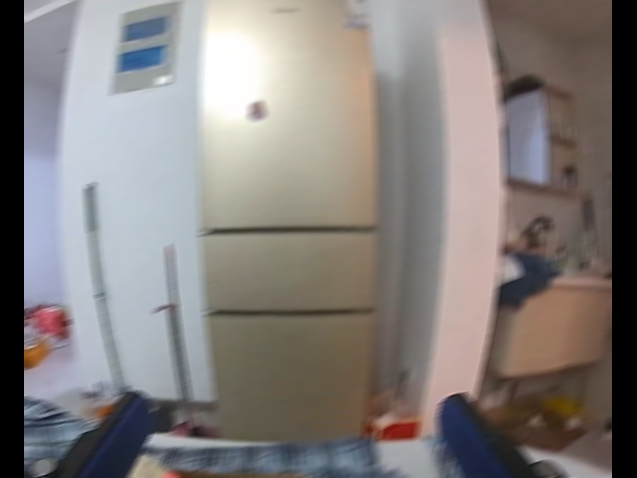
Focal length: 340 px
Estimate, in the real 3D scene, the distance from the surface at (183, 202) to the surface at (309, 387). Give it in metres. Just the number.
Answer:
0.98
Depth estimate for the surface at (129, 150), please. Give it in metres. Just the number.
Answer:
1.43
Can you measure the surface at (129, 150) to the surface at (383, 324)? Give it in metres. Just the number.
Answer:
1.49
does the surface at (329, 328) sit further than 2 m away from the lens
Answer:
nope
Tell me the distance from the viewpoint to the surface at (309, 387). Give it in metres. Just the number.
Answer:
1.05
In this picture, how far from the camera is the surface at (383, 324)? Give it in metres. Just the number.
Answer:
1.61
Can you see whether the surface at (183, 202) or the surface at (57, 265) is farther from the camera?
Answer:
surface at (57, 265)
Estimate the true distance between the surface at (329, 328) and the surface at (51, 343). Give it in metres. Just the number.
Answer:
2.51
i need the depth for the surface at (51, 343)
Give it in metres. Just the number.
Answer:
2.09
